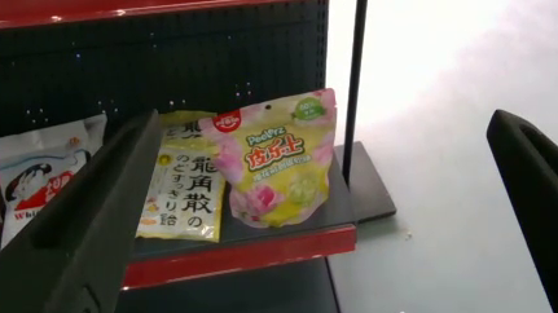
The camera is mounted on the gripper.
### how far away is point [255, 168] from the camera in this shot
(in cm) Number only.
56.7

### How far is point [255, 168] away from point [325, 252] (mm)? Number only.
188

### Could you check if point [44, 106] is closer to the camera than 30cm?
no

